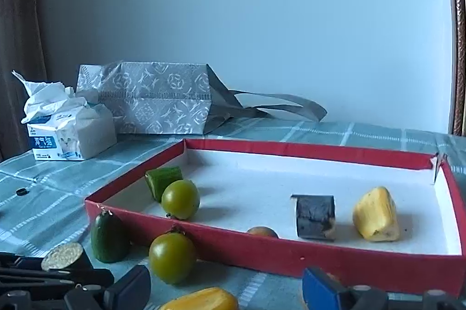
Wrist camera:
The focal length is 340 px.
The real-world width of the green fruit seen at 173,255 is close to 3 cm.
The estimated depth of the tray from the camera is 38 cm.
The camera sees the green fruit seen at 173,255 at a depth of 23 cm.
